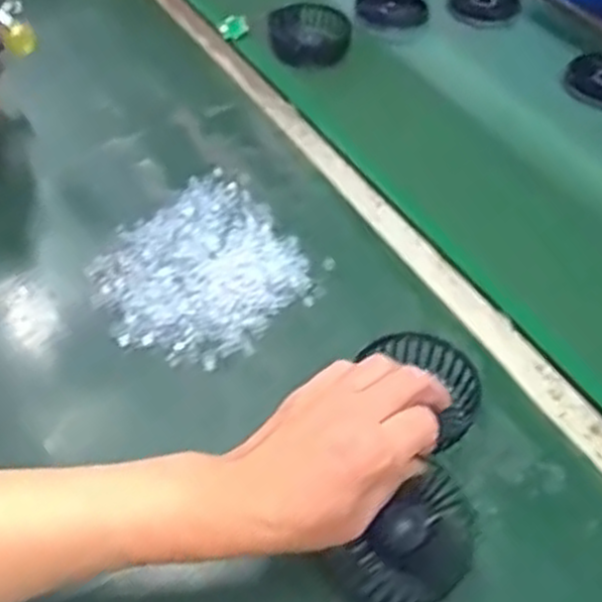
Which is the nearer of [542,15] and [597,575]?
[597,575]

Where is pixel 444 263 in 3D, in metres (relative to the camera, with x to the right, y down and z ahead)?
(0.121, -0.032, 0.660)

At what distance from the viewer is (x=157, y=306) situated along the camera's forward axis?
605 mm

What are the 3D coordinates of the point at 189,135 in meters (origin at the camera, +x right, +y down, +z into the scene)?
(-0.105, -0.157, 0.762)

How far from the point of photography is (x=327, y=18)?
0.873 metres

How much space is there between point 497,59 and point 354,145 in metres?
0.212

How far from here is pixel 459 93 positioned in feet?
2.696

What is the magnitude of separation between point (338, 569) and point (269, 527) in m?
0.108

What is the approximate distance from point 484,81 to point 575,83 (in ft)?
0.329

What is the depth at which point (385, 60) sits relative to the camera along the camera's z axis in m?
0.839

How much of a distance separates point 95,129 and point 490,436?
0.455 m

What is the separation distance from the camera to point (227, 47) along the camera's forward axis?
0.881 metres

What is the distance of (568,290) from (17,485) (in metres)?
0.496

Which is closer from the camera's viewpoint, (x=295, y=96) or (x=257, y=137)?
(x=257, y=137)

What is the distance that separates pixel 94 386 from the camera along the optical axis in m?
0.863

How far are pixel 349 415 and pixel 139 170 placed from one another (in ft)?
1.305

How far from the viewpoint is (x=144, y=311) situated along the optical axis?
60.3 centimetres

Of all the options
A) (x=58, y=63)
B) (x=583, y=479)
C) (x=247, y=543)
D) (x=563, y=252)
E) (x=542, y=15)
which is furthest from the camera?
(x=542, y=15)

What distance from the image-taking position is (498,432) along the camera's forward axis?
54.7 cm

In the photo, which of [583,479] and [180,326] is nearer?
[583,479]

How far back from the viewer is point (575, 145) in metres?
0.773

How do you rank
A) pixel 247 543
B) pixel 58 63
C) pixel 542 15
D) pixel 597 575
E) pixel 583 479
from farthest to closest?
pixel 542 15 > pixel 58 63 > pixel 583 479 > pixel 597 575 > pixel 247 543

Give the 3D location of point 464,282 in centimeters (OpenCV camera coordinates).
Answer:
(13.5, -1.6, 64.7)
